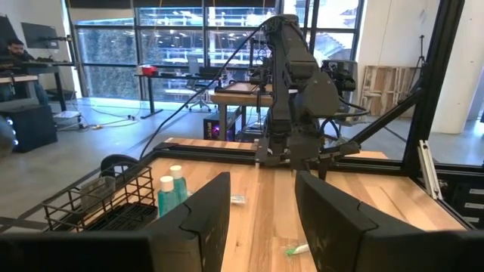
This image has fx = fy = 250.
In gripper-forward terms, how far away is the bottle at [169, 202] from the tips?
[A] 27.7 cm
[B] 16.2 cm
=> [A]
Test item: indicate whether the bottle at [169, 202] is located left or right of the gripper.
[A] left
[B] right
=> [A]
